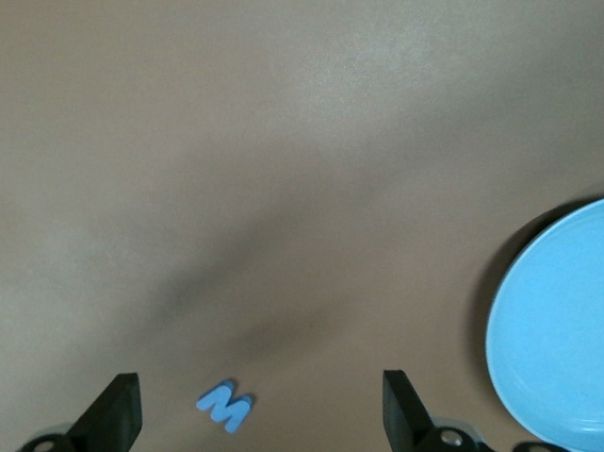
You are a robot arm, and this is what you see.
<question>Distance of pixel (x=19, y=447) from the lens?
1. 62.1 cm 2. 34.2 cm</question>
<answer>2</answer>
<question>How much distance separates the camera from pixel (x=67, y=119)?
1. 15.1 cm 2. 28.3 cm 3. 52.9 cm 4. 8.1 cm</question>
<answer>2</answer>
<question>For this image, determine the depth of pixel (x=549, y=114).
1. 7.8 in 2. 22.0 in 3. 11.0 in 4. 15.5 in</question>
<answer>3</answer>
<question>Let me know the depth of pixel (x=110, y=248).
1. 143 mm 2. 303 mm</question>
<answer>2</answer>
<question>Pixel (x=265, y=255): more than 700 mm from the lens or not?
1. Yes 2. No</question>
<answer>2</answer>
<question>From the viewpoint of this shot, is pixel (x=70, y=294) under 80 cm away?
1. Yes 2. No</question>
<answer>1</answer>
